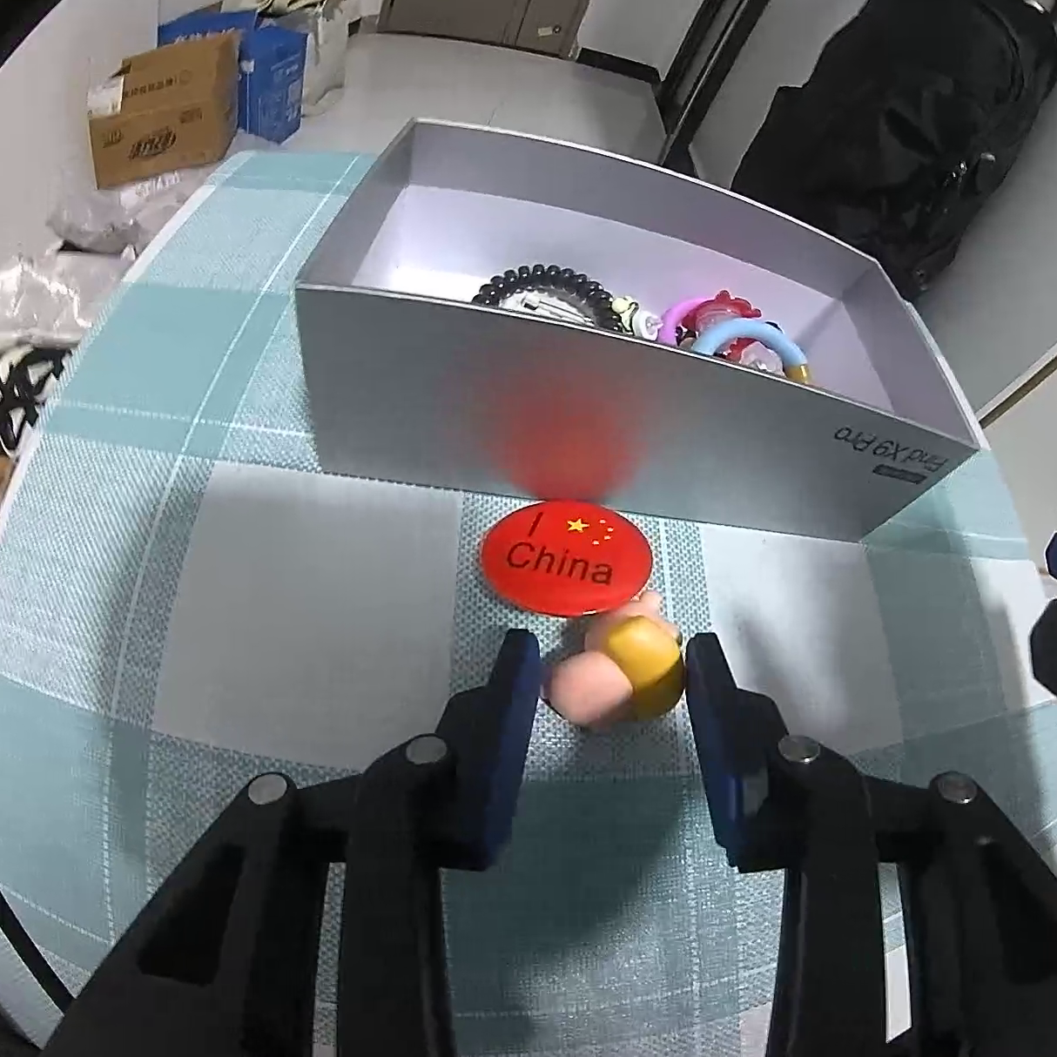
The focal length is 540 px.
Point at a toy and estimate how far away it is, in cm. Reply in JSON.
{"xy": [631, 673], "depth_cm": 11.0}
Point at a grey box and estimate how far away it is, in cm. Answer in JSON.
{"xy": [427, 387], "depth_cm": 10.6}
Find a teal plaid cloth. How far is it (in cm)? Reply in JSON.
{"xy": [200, 610], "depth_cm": 10.1}
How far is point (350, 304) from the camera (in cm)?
8.5
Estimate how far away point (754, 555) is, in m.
0.165
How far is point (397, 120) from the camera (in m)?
0.999
